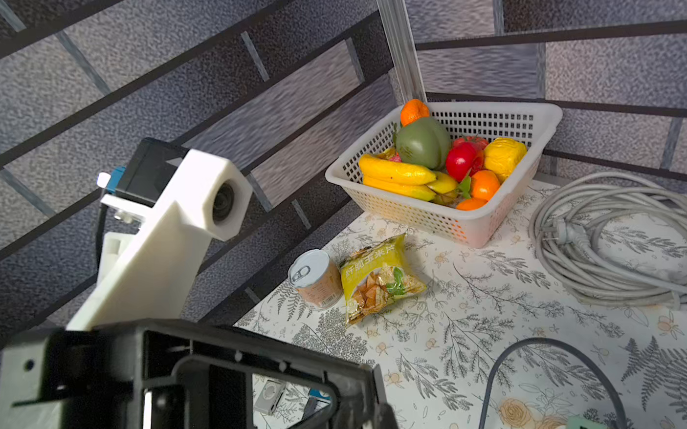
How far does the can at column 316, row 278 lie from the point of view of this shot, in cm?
50.8 centimetres

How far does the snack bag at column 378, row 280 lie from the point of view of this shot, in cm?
47.9 centimetres

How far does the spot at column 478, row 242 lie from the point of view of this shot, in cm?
48.2 centimetres

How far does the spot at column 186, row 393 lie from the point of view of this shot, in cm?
11.1 centimetres

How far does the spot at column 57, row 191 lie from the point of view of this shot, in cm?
46.5 centimetres

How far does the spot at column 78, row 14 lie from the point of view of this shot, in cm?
43.2 centimetres

